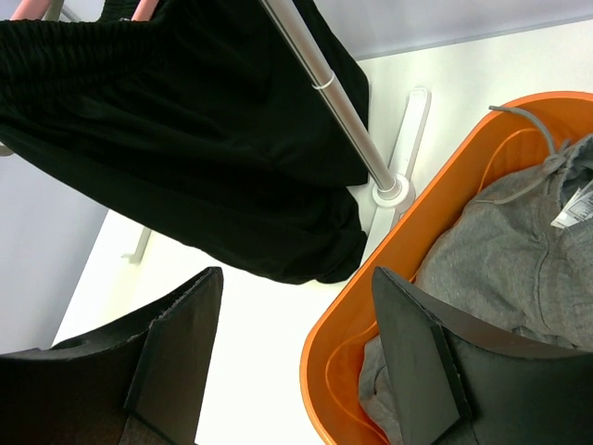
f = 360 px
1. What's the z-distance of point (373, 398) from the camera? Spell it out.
thirty-nine centimetres
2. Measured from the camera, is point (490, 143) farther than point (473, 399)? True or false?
true
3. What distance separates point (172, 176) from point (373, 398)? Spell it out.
thirty-one centimetres
